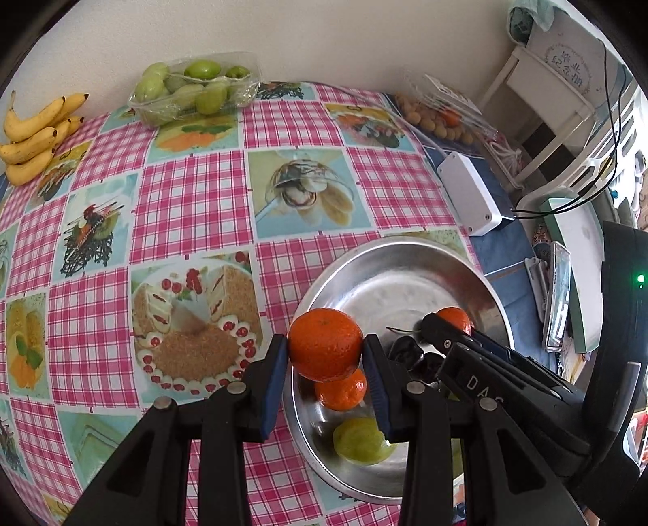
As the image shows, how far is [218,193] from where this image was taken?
0.726 ft

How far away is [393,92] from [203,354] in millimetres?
534

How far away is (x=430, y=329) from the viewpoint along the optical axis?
0.16m

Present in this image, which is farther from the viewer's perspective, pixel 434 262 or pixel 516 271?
pixel 516 271

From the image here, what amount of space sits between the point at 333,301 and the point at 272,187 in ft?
0.43

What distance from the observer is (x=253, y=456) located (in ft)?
0.49

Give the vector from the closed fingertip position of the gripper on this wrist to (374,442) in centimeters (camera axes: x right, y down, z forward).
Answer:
(3.6, 7.9, 1.2)

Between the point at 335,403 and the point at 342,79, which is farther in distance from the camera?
the point at 342,79

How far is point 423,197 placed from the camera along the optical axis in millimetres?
285

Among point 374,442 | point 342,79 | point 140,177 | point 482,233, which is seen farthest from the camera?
point 342,79

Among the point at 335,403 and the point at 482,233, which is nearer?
the point at 335,403

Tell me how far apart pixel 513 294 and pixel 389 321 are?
21.4cm

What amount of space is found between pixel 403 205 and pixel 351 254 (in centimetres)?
12.7

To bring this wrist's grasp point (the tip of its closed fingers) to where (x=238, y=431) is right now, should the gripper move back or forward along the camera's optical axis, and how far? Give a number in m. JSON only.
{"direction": "back", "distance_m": 0.073}

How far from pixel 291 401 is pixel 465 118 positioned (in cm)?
44.6

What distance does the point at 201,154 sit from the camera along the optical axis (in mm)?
232

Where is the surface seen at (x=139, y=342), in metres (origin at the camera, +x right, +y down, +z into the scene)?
(-0.150, 0.053, 0.159)

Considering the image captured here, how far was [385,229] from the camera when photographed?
0.25m

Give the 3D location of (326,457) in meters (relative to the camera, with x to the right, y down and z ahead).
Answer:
(0.002, 0.125, 0.141)

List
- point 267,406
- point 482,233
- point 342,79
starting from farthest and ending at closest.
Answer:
point 342,79 > point 482,233 > point 267,406

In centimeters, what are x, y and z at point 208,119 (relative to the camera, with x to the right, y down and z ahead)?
(-15.3, -21.2, 25.7)

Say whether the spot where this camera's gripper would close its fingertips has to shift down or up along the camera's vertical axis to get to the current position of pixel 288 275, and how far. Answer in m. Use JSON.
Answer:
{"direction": "up", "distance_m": 0.037}

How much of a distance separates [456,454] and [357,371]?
0.12 meters

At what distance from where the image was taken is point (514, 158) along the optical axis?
1.303ft

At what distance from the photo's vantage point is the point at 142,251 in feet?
0.60

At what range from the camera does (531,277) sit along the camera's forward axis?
29.5cm

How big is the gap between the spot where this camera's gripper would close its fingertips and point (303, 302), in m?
0.04
